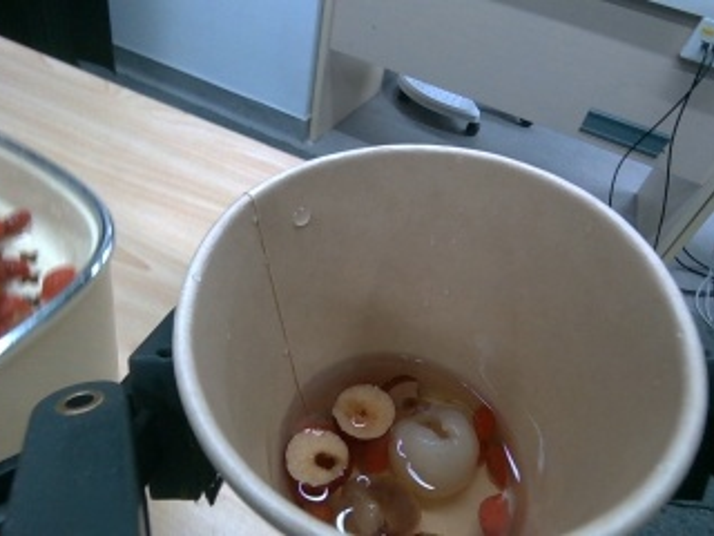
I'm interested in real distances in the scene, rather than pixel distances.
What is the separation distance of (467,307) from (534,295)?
0.072 feet

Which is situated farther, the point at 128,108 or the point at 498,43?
the point at 498,43

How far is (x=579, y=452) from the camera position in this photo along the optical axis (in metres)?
0.086

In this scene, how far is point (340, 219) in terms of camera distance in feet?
0.332

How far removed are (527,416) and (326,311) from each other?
0.052 metres

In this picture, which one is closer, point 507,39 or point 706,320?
point 507,39

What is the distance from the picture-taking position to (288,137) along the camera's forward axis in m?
1.665

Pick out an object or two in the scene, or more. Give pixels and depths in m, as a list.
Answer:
- cup (442,336): 0.130 m

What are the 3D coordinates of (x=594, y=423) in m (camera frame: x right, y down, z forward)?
(0.042, 0.027, 0.084)

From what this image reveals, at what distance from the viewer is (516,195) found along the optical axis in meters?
0.094

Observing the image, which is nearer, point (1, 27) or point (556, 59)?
point (556, 59)

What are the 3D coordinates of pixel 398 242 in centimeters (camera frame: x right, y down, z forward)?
(1.0, -0.6, 11.2)

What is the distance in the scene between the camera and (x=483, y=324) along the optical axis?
119 millimetres

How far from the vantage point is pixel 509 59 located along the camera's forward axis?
1.281 metres

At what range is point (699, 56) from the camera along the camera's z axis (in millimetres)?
1084

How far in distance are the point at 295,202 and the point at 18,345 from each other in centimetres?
8.5

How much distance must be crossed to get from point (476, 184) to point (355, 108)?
6.237 feet

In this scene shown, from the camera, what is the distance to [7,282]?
161 millimetres
